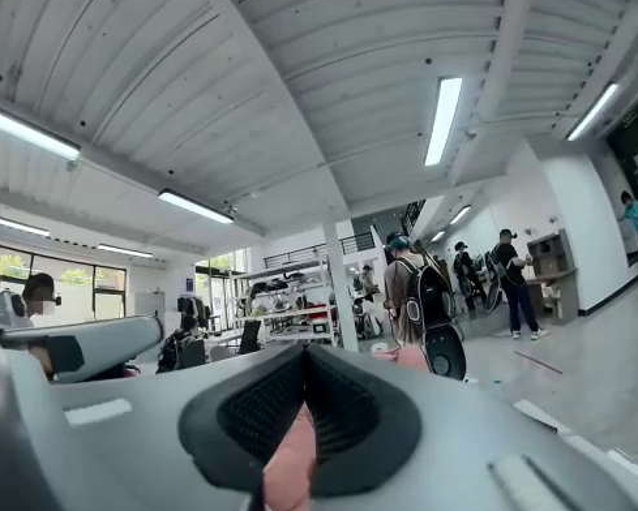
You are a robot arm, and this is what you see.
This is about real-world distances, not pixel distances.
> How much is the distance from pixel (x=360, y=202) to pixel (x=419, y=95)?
approx. 2.14 metres
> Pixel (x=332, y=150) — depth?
approx. 2.14 metres
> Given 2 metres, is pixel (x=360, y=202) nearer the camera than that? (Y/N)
N
